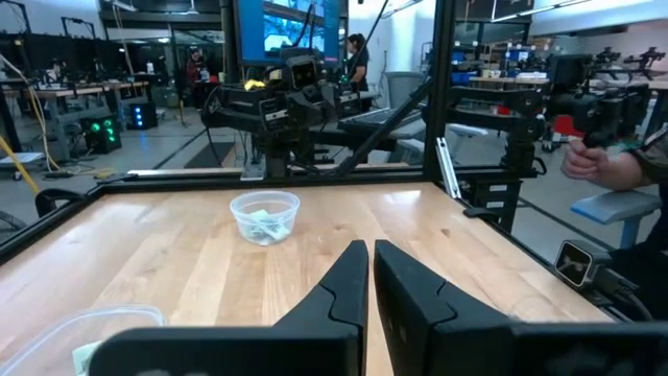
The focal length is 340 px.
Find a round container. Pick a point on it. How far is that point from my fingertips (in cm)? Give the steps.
Where the fingertips would meet: at (368, 250), depth ~ 11.0 cm
Round container: at (272, 218), depth ~ 49.9 cm
Ahead = object depth - fingertip depth = 49.9 - 11.0 = 38.9 cm
Right of the fingertips ~ -10.4 cm
Down from the fingertips ~ 2.1 cm
Distance = sqrt(ahead**2 + right**2 + down**2) = sqrt(38.9**2 + (-10.4)**2 + 2.1**2) = 40.3 cm
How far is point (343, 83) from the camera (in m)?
0.625
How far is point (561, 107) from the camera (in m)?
0.710
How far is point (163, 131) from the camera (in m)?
4.503
